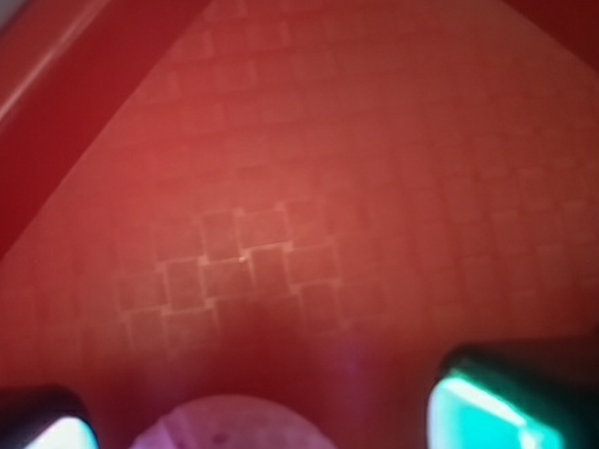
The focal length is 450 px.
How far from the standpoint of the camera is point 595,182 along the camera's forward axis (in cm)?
10.0

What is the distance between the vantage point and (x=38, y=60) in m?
0.077

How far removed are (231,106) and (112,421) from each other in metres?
0.066

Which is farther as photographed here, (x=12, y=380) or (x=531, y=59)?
(x=531, y=59)

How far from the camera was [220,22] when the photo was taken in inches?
3.76

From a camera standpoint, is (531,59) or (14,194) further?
(531,59)

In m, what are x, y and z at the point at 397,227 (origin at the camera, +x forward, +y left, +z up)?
(0.092, -0.020, -0.001)

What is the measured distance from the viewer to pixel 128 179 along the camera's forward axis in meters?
0.087

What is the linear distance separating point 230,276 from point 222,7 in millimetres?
57

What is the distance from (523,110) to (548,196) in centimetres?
2.0

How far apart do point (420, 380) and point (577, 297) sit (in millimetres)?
39

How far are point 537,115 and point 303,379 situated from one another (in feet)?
0.251

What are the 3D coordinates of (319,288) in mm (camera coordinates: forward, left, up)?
(88, -4, -12)

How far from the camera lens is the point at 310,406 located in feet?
0.272

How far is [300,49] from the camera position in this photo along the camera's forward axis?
97 mm

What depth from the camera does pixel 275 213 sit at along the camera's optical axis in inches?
3.51

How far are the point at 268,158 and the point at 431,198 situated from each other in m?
0.034

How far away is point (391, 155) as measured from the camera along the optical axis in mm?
95

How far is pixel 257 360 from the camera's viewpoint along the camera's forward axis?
8.3 centimetres

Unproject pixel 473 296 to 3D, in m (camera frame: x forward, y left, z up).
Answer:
(0.091, -0.035, -0.014)
